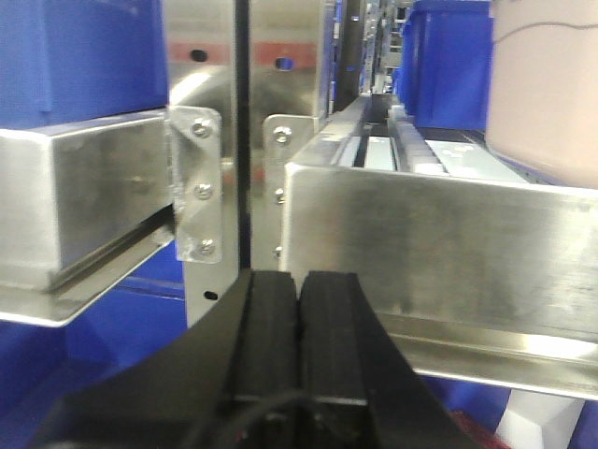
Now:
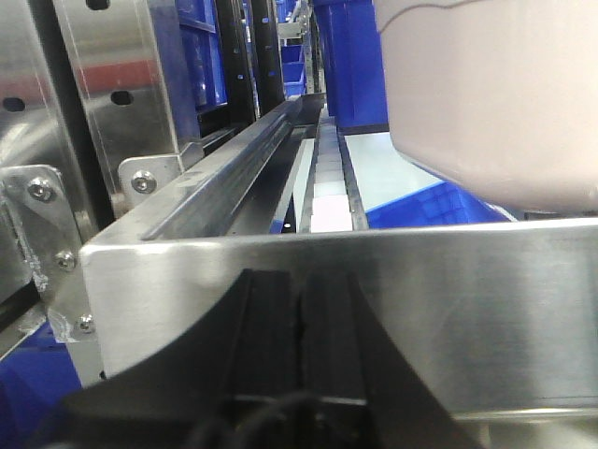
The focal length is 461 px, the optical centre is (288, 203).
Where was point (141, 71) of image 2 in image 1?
[305, 44]
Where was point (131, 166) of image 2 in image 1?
[275, 121]
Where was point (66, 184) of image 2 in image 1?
[222, 127]
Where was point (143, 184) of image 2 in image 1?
[282, 138]
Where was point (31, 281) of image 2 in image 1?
[171, 203]
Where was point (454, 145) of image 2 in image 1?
[558, 141]
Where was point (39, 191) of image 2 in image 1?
[199, 129]
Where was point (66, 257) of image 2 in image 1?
[206, 188]
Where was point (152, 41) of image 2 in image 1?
[321, 21]
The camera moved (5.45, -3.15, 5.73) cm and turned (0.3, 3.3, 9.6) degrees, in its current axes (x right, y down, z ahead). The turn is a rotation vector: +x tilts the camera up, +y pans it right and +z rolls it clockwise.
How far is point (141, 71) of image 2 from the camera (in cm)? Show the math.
Match in image 1: (305, 44)
Lens distortion: small
Corrected for the turn = (305, 44) rotated by (-0.3, -3.3, -9.6) degrees = (252, 48)
Disparity in x = 252 - 141 = 111 px
Pixels from centre = 252 - 288 = -36 px
Depth = (focal length * move right - pixels from centre * move ahead) / disparity = (461 * 5.45 - (-36) * 5.73) / 111 = (2512.45 - (-206.28)) / 111 = 2718.73 / 111 = 24.5 cm
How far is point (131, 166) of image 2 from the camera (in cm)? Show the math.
Match in image 1: (275, 121)
Lens distortion: small
Corrected for the turn = (275, 121) rotated by (-0.3, -3.3, -9.6) degrees = (235, 129)
Disparity in x = 235 - 131 = 104 px
Pixels from centre = 235 - 288 = -53 px
Depth = (focal length * move right - pixels from centre * move ahead) / disparity = (461 * 5.45 - (-53) * 5.73) / 104 = (2512.45 - (-303.69)) / 104 = 2816.14 / 104 = 27.1 cm
